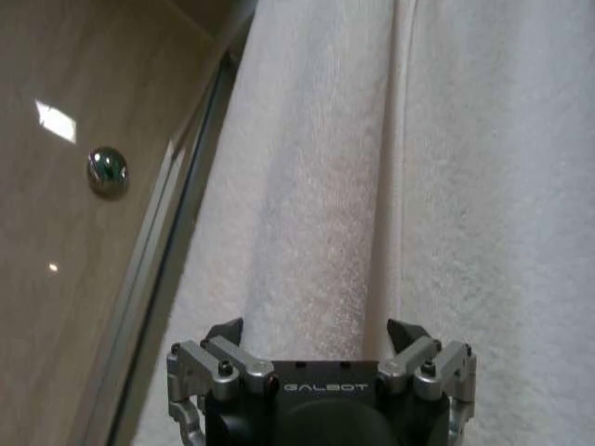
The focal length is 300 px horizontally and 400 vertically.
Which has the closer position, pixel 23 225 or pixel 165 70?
pixel 23 225

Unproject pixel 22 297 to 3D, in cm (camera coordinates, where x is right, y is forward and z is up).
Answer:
(-58.7, 62.4, -11.4)

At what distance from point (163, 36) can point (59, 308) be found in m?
0.63

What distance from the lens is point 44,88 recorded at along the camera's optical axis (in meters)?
0.72

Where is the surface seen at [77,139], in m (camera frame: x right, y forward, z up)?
(-0.554, 0.734, 0.158)

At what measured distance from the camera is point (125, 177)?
769mm

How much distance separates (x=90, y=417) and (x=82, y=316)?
0.17 meters

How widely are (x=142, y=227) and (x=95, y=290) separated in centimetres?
15.2

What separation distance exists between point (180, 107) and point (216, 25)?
227 mm

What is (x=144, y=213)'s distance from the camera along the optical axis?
2.574 feet

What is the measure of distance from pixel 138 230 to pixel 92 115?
25.0 centimetres

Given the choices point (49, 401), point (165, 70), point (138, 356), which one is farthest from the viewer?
point (165, 70)

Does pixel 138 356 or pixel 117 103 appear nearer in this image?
pixel 138 356

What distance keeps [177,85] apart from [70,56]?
25.7cm

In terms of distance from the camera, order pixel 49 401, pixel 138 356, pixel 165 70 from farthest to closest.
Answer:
1. pixel 165 70
2. pixel 49 401
3. pixel 138 356

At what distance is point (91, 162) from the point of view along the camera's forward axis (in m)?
0.73

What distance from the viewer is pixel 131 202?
77.4cm

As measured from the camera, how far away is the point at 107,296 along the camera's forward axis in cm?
70.7

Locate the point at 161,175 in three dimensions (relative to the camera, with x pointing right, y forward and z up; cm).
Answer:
(-38.4, 81.7, 10.3)

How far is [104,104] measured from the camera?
78.3cm

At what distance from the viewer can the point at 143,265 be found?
0.73 metres

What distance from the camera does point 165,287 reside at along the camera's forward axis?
41.7cm

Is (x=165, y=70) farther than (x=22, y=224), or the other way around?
(x=165, y=70)
